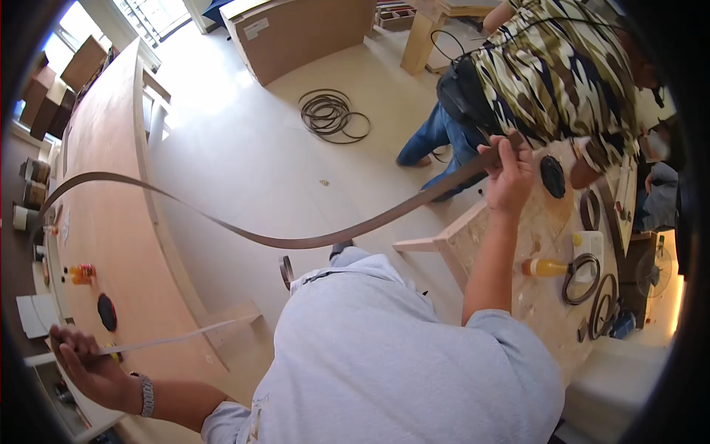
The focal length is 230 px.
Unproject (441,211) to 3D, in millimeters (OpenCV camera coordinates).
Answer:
(606, -82, 1373)

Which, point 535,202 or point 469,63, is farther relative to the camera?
point 535,202

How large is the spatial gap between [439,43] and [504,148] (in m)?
1.651

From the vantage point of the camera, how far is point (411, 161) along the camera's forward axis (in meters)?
1.231

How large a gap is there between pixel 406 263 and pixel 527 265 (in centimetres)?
85.9

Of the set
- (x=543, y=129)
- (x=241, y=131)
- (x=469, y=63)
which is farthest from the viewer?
(x=241, y=131)

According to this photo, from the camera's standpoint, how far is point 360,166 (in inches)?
54.27

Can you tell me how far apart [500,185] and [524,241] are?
0.491 m

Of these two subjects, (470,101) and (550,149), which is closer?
(470,101)

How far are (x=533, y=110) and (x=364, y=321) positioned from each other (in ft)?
1.966

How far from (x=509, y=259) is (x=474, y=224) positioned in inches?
11.56

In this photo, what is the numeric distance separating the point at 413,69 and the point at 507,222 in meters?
1.761

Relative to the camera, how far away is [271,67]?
4.253ft

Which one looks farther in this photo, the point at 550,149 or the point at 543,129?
the point at 550,149

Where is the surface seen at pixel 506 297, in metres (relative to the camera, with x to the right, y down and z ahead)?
(0.282, 0.130, 0.315)

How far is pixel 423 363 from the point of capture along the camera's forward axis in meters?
0.187

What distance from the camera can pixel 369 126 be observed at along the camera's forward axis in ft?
4.717

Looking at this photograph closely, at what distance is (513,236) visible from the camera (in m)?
0.290

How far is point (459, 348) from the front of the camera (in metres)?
0.193

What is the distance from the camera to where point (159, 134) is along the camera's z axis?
1516mm

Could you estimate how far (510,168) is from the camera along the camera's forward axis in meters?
0.261

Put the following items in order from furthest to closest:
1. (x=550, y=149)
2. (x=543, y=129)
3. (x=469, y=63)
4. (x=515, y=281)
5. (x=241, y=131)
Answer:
(x=241, y=131) > (x=550, y=149) > (x=515, y=281) > (x=469, y=63) > (x=543, y=129)

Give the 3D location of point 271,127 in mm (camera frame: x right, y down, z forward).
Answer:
(-511, -652, 1390)
